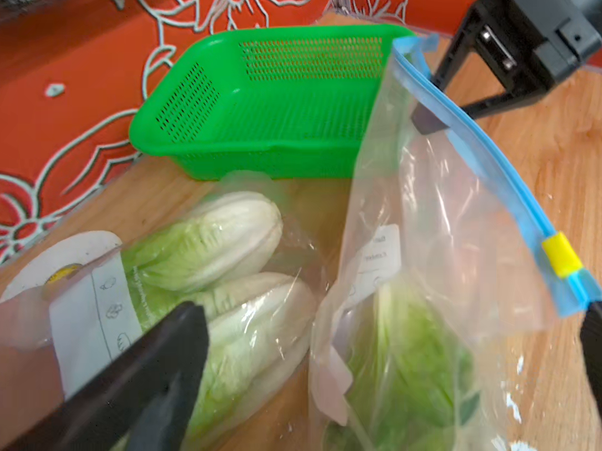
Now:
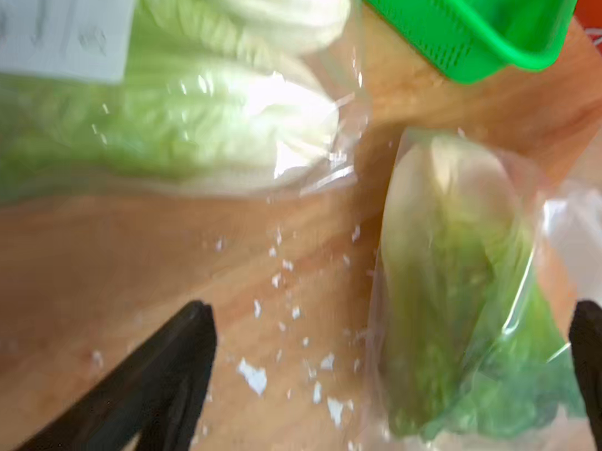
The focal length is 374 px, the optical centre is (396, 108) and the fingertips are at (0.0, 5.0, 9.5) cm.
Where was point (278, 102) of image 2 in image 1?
[255, 317]
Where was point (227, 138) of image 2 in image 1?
[241, 365]
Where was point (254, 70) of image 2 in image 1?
[232, 311]
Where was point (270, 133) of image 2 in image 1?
[264, 338]
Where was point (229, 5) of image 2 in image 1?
[198, 283]
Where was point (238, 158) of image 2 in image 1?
[256, 369]
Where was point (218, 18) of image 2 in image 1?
[195, 298]
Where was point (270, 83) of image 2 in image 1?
[243, 312]
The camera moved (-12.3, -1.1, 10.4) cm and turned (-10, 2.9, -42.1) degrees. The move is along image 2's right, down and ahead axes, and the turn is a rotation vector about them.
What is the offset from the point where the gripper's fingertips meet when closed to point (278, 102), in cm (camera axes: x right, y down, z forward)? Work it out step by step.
Match in image 1: (255, 317)
Lens distortion: small, but non-square pixels can throw off triangulation
Depth by eye ~ 21.3 cm
Right of the camera = (x - centre x) * depth / focal length = (278 - 396) * 21.3 / 374 = -6.7 cm
Down from the camera = (y - centre y) * depth / focal length = (102 - 108) * 21.3 / 374 = -0.3 cm
Offset = (right, down, depth) - fingertips = (-6.7, -0.3, 21.3) - (0.0, 5.0, 9.5) = (-6.7, -5.3, 11.8) cm
If I closed now, would that point be between the fingertips? no
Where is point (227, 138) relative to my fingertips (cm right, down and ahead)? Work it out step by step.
Match in image 1: (241, 365)
Lens distortion: small, but non-square pixels can throw off triangulation
Depth by eye ~ 19.7 cm
Right of the camera = (x - centre x) * depth / focal length = (227 - 396) * 19.7 / 374 = -8.9 cm
Down from the camera = (y - centre y) * depth / focal length = (138 - 108) * 19.7 / 374 = 1.6 cm
Offset = (right, down, depth) - fingertips = (-8.9, 1.6, 19.7) - (0.0, 5.0, 9.5) = (-8.9, -3.4, 10.2) cm
If I closed now, would that point be between the fingertips? no
